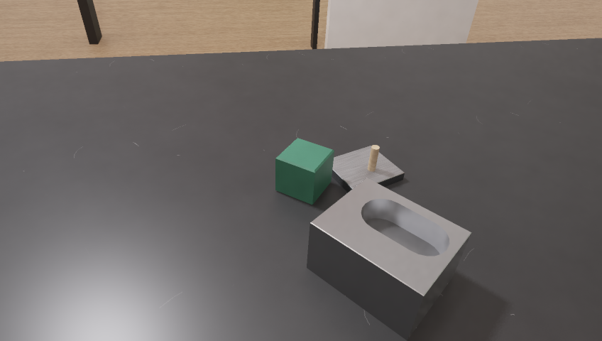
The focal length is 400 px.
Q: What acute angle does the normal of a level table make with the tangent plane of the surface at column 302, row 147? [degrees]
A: ~90 deg
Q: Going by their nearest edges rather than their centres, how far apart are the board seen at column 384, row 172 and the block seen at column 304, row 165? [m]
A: ~0.006 m
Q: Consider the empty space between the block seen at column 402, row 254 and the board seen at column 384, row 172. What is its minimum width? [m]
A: ~0.030 m
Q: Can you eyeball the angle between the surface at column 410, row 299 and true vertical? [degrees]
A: ~0 deg
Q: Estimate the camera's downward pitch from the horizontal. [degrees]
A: ~37 deg
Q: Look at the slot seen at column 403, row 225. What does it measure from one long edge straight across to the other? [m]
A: ~0.036 m
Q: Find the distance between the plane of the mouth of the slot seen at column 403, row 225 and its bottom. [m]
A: ~0.021 m
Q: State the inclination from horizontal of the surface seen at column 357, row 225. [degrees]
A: ~0 deg
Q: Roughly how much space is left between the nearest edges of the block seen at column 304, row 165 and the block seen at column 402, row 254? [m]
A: ~0.042 m
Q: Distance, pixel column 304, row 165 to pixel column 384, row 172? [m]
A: ~0.093 m
